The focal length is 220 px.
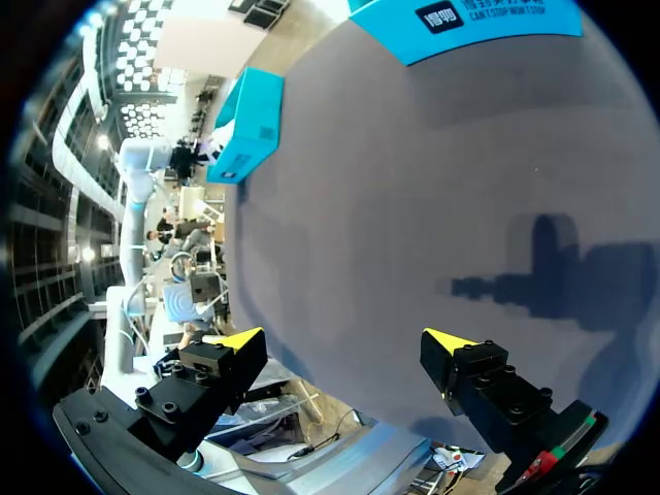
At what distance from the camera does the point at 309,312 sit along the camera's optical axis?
1.520 feet

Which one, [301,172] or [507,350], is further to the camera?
[301,172]

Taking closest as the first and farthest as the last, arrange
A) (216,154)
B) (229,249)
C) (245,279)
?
(216,154)
(245,279)
(229,249)

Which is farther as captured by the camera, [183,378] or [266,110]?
[266,110]

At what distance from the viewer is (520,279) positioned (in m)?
0.19

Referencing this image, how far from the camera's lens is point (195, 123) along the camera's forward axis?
205.86 inches

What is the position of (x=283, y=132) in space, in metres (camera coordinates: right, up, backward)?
(-0.171, 0.339, -0.522)

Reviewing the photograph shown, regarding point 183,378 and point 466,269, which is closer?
point 183,378

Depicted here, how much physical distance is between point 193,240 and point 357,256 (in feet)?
11.88

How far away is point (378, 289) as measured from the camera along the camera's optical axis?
0.33 m

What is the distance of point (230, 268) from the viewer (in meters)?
0.90

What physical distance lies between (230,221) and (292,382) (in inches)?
83.23

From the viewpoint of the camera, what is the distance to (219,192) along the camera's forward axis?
386.9 cm

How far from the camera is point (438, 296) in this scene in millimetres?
262

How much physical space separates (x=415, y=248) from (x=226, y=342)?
0.839 feet

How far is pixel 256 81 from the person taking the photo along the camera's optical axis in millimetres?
465

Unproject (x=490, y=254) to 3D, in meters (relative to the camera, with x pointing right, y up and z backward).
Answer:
(0.170, -0.001, -0.212)

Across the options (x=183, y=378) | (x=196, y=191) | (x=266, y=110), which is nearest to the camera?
(x=183, y=378)

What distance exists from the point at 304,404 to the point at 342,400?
2201 millimetres

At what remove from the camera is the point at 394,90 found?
0.28 metres

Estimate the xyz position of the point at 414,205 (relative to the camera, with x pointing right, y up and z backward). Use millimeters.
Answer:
(95, 66, -281)

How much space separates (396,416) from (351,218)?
37.1 cm

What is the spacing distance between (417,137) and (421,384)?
14.48 inches
